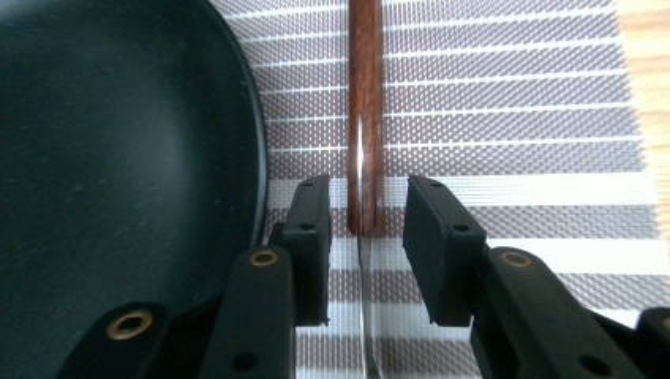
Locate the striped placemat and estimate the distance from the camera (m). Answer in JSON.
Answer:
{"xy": [512, 103], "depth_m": 0.126}

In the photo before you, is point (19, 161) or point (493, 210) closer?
point (493, 210)

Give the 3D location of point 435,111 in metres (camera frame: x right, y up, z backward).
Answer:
(0.038, 0.029, -0.130)

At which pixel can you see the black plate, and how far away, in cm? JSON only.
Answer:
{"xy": [119, 158], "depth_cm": 13.6}

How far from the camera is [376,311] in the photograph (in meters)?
0.120

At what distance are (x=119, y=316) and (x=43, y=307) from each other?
4.19 inches

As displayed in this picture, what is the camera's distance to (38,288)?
0.431 feet

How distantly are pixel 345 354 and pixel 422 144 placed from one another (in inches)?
3.15

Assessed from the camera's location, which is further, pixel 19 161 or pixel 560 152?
pixel 19 161

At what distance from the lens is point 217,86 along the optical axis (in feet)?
0.406

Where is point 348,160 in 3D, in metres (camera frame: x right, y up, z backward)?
(0.005, 0.011, -0.129)

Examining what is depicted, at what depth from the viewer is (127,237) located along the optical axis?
12.9 centimetres

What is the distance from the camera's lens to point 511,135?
0.124m

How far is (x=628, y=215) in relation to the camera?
0.372ft

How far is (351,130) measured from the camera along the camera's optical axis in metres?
0.129

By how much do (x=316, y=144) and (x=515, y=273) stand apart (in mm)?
88

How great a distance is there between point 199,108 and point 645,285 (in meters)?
0.164

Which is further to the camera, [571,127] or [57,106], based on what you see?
[57,106]

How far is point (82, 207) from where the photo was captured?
0.135 meters

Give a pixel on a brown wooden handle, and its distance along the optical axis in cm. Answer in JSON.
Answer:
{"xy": [364, 81], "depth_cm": 13.0}
